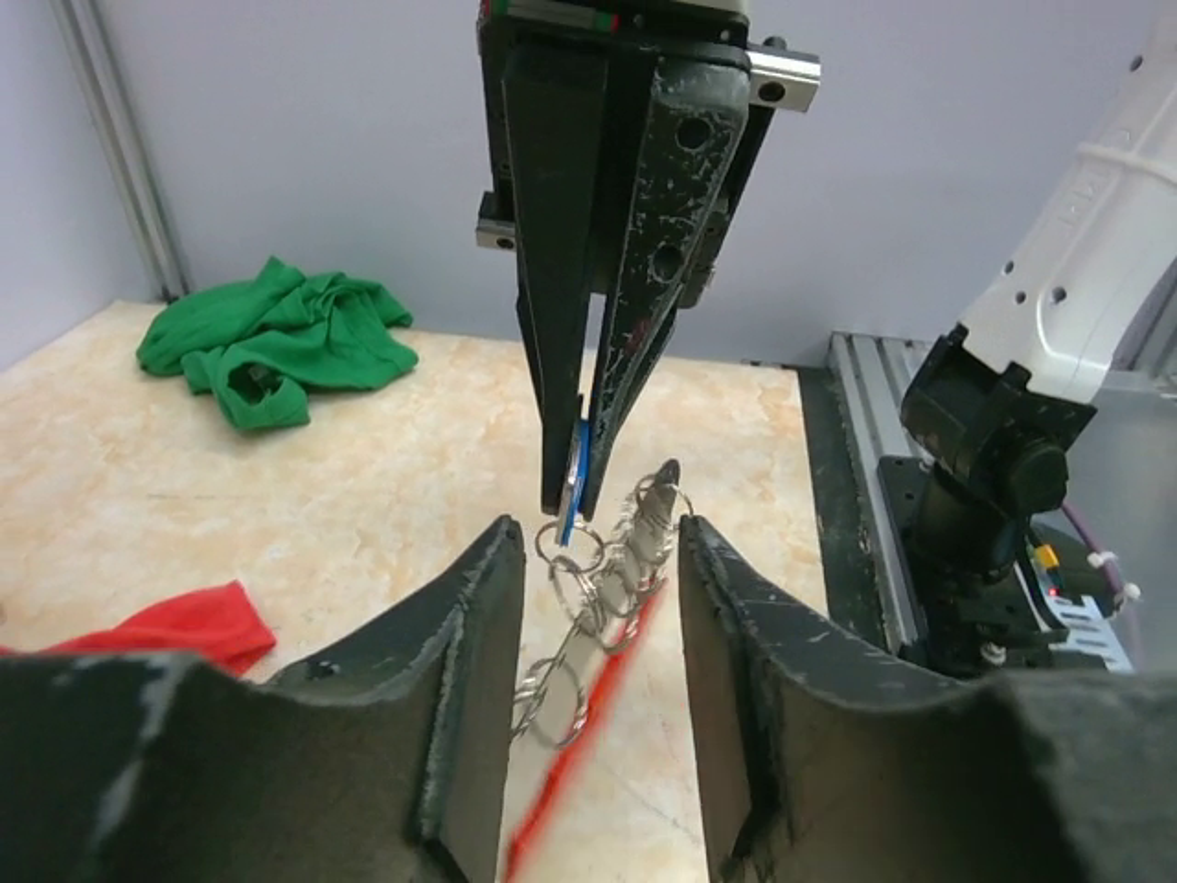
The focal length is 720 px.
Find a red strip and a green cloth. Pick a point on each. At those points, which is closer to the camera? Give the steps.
Red strip: pixel (574, 758), depth ~ 35.7 cm
Green cloth: pixel (263, 341), depth ~ 59.7 cm
Comparison: 35.7 < 59.7
Answer: red strip
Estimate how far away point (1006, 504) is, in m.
0.392
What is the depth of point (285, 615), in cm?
42.4
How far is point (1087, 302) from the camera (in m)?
0.343
